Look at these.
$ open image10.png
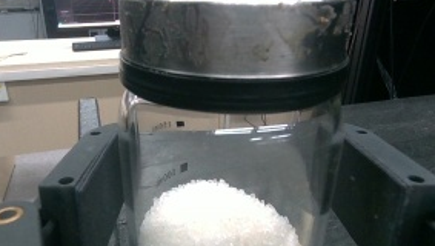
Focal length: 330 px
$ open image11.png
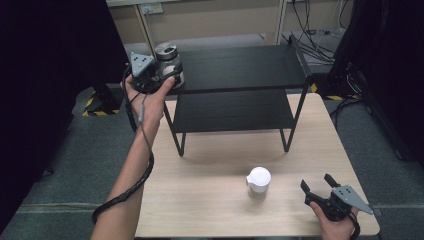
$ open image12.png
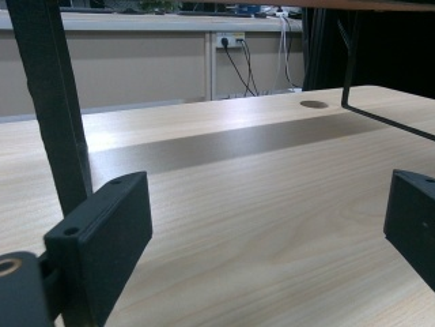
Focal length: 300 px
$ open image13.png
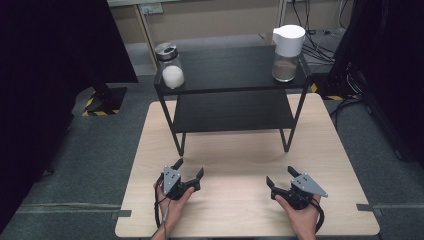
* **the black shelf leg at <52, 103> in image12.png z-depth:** 4 in
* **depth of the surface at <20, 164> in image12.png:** 10 in
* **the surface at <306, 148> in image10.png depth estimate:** 3 in
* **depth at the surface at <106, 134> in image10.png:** 4 in
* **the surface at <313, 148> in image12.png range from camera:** 10 in
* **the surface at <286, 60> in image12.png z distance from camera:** 61 in
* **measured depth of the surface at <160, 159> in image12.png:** 10 in
